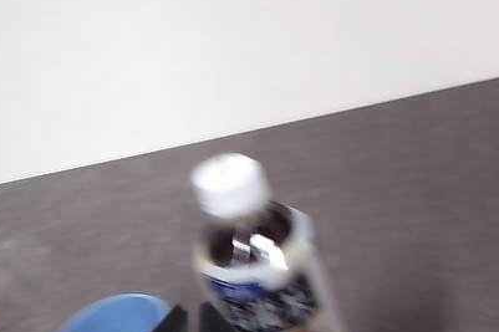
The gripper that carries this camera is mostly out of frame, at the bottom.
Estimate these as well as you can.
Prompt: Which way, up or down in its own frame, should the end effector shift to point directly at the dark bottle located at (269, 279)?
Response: down

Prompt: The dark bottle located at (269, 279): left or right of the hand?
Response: right

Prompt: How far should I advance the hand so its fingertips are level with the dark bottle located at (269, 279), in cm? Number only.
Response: 11.2

